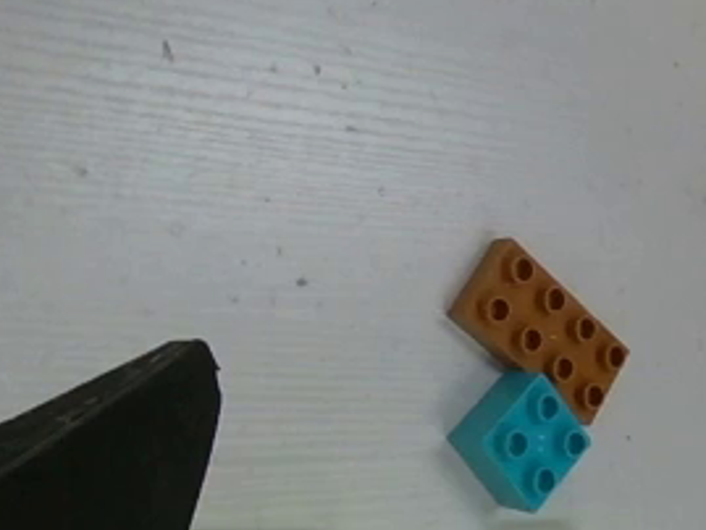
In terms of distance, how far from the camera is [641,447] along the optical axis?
35.8 centimetres

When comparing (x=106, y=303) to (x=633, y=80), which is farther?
(x=633, y=80)

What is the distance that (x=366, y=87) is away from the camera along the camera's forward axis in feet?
1.035

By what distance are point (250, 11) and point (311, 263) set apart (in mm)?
73

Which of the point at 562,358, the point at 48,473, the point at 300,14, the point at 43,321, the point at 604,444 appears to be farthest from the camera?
the point at 604,444

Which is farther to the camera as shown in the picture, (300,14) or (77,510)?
(300,14)

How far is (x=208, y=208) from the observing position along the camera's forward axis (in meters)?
0.292

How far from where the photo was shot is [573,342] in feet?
1.095

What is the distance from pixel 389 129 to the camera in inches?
12.55

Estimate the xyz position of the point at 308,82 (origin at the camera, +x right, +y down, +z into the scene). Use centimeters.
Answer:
(-1.2, -5.3, 30.7)

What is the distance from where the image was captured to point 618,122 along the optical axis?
1.183 feet

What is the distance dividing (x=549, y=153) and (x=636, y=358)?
81mm

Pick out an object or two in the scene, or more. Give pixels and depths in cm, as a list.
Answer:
- brown brick (539, 326): 32.9 cm
- teal square brick (520, 442): 31.2 cm

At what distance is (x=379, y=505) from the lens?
311 mm

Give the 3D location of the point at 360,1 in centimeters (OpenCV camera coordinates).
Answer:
(0.3, -8.0, 31.6)

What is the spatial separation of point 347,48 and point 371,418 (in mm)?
111

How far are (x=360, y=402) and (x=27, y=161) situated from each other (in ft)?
0.367

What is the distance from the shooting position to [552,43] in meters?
0.348
